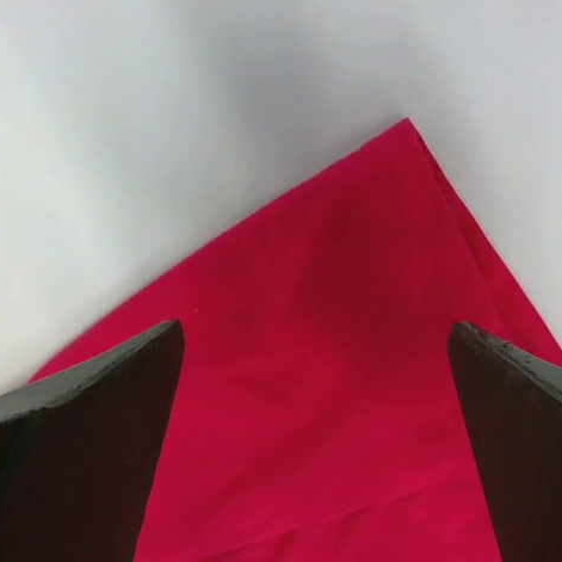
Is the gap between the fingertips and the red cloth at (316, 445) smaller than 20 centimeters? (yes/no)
Yes

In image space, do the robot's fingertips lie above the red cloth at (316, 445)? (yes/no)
Yes

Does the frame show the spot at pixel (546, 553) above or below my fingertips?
Below

